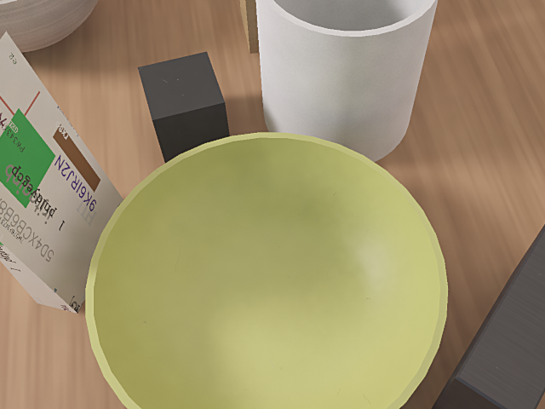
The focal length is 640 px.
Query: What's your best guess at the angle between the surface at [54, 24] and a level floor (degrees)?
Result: 73
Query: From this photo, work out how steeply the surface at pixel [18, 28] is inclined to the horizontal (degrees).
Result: 79
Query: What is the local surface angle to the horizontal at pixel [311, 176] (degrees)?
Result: 53
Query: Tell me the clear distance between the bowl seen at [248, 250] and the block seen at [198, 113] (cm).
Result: 2.4
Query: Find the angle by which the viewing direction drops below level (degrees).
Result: 58
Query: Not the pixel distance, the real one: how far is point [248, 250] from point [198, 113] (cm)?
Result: 6.9
